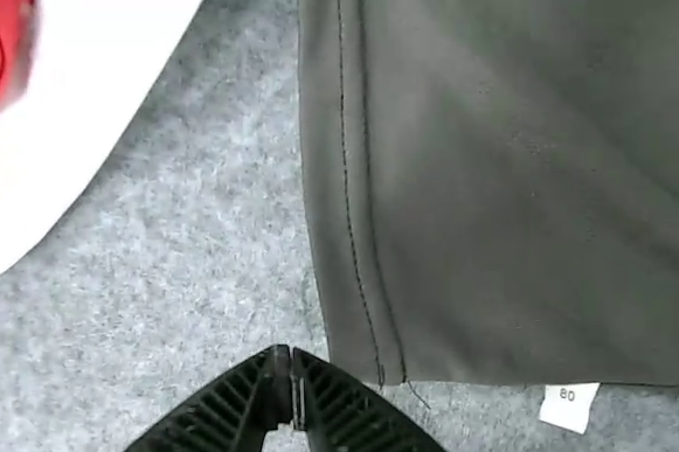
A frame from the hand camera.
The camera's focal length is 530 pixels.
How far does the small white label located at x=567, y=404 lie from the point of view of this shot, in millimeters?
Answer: It's roughly 166 mm from the lens.
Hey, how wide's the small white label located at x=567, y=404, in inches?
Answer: Just about 0.6 in.
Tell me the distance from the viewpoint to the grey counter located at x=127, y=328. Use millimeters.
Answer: It's roughly 164 mm from the lens.
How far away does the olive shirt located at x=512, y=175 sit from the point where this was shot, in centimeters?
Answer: The olive shirt located at x=512, y=175 sits about 15.3 cm away.
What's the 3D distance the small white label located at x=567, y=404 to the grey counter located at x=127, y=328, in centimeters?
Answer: 13.8 cm
